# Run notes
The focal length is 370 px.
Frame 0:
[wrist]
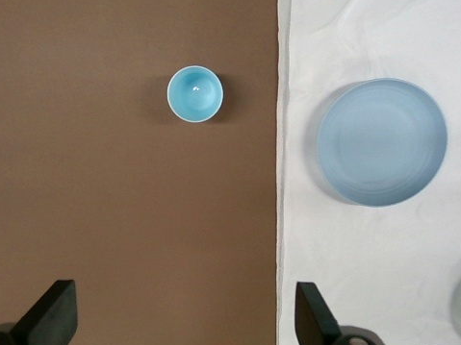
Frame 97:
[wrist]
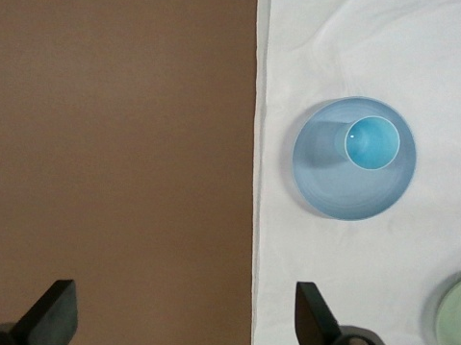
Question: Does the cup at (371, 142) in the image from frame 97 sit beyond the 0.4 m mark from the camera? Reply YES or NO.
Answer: YES

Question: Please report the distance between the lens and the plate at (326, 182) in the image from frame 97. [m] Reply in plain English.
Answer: Somewhere near 0.621 m.

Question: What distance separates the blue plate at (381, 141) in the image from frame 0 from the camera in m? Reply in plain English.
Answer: Roughly 0.597 m.

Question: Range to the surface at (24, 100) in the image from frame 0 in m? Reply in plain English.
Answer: Roughly 0.580 m.

